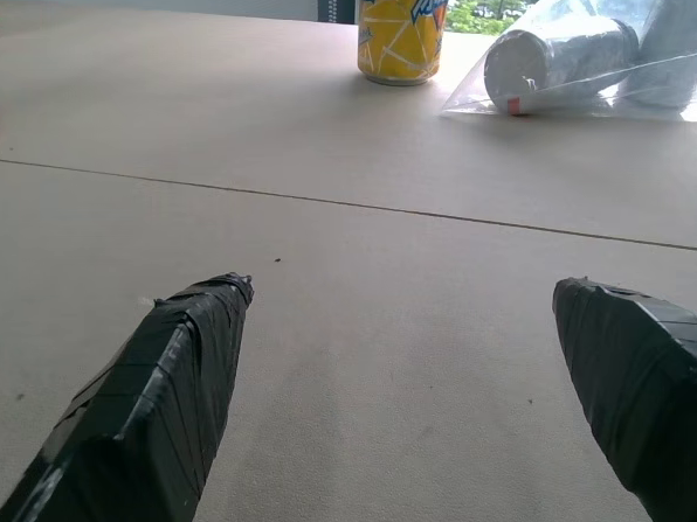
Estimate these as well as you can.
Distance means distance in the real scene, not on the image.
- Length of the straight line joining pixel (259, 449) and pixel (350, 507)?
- 2.8 cm
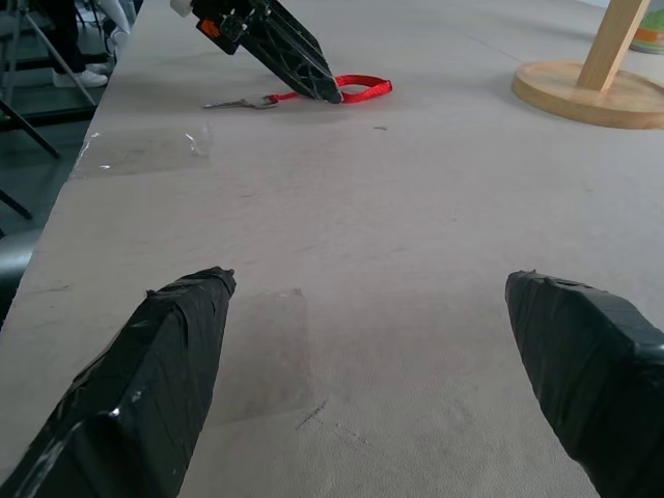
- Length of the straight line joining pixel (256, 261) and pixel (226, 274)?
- 6.8 cm
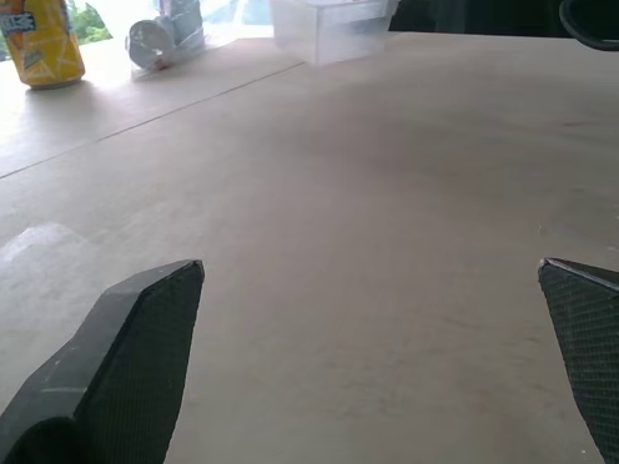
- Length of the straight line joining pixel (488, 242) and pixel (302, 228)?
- 8.5 cm
